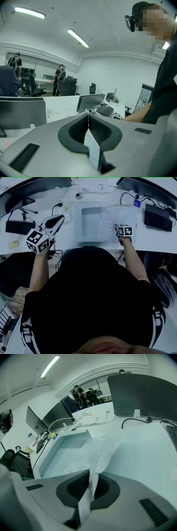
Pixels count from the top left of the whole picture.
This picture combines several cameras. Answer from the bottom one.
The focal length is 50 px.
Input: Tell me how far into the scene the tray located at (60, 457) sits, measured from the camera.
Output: 0.260 m.
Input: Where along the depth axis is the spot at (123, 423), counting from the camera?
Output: 0.256 m.
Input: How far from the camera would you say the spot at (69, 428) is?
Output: 0.503 m.
